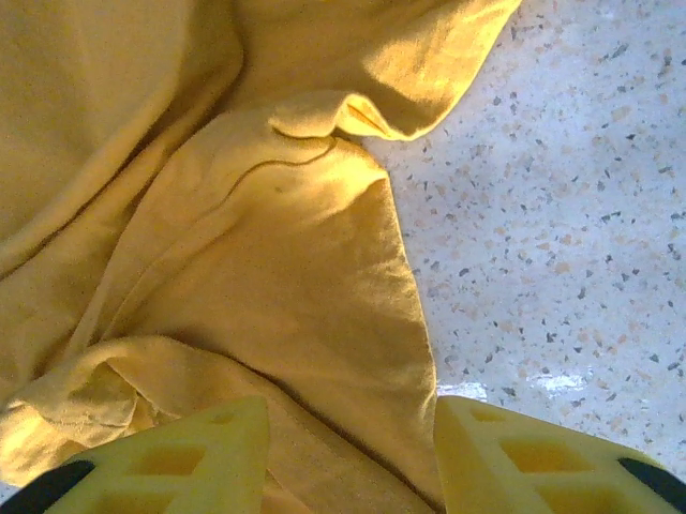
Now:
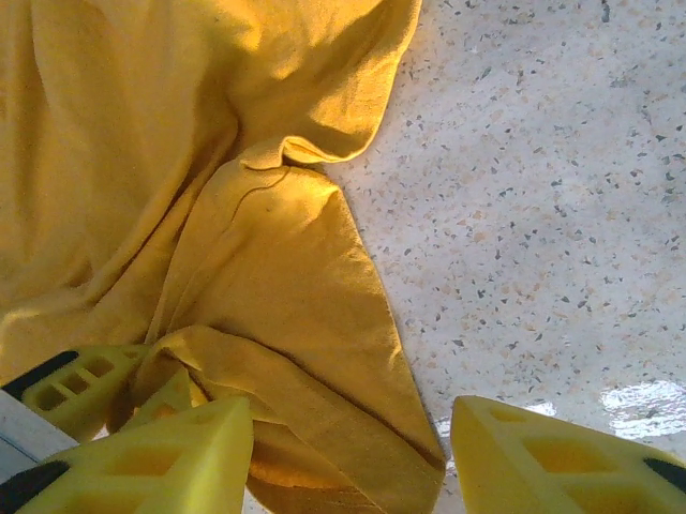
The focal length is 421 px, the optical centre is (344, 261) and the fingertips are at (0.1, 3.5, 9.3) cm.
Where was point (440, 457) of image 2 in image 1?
out of view
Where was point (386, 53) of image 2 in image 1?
out of view
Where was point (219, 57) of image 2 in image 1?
out of view
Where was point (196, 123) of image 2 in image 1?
[189, 44]
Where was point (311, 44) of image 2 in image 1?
out of view
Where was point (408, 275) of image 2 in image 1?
[459, 302]
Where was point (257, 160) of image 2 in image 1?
[295, 122]
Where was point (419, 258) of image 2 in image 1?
[478, 282]
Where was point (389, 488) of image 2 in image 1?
out of view
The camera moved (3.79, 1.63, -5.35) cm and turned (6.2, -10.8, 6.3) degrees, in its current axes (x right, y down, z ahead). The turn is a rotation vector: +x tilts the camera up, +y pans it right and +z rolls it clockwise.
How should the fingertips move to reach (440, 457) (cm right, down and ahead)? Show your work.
In image 1: out of view, so can't triangulate
Estimated depth ≈ 18.1 cm
Right of the camera = (x - centre x) * depth / focal length = (440 - 344) * 18.1 / 421 = 4.1 cm
Down from the camera = (y - centre y) * depth / focal length = (457 - 261) * 18.1 / 421 = 8.4 cm
Offset = (right, down, depth) - fingertips = (4.1, 8.4, 18.1) - (0.1, 3.5, 9.3) = (4.0, 4.9, 8.8) cm
Between the fingers? no
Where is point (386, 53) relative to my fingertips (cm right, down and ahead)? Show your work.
In image 1: out of view, so can't triangulate
Estimated depth ≈ 16.3 cm
Right of the camera = (x - centre x) * depth / focal length = (386 - 344) * 16.3 / 421 = 1.6 cm
Down from the camera = (y - centre y) * depth / focal length = (53 - 261) * 16.3 / 421 = -8.1 cm
Offset = (right, down, depth) - fingertips = (1.6, -8.1, 16.3) - (0.1, 3.5, 9.3) = (1.5, -11.6, 7.0) cm
Between the fingers? no
